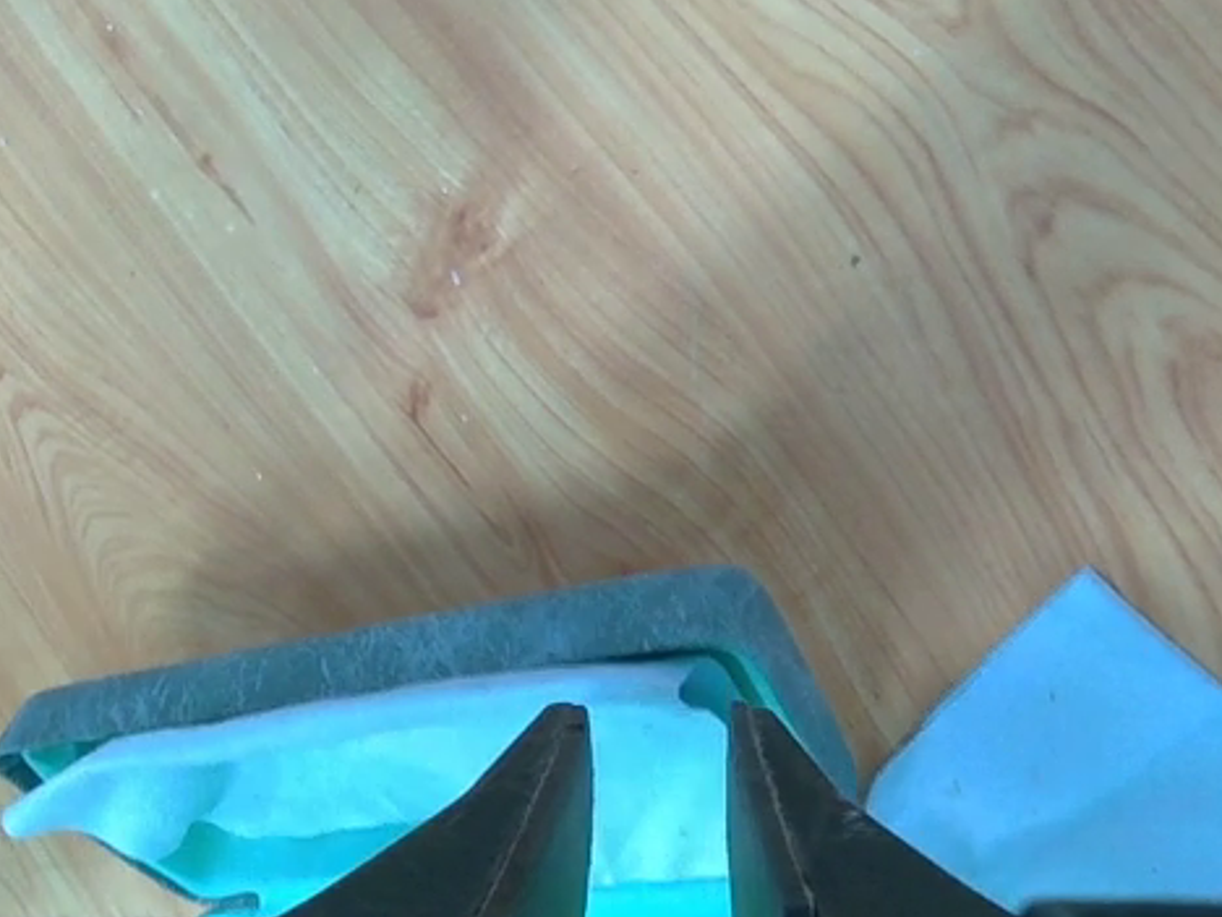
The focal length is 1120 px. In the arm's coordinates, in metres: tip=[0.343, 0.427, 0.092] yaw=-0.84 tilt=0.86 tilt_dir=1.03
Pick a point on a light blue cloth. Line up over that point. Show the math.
Light blue cloth: pixel (1129, 764)
Spot straight below the gripper: (648, 717)
Error right in the picture ≈ 0.067 m
Error up in the picture ≈ -0.015 m
Picture right, in the arm's axes = (cos(yaw), sin(yaw)) = (cos(-0.84), sin(-0.84)) = (0.667, -0.745)
Picture up, in the arm's axes = (-sin(yaw), cos(yaw)) = (0.745, 0.667)
Move = error right * picture right + error up * picture up = 0.067 * (0.667, -0.745) + (-0.015) * (0.745, 0.667) = (0.034, -0.060) m
Target = tip + move = (0.343, 0.427) + (0.034, -0.060) = (0.377, 0.367) m
Length of the move = sqrt(0.034^2 + (-0.060)^2) = 0.069 m
Lined up before the move (within 0.02 m)? 0.069 >= 0.02, so no
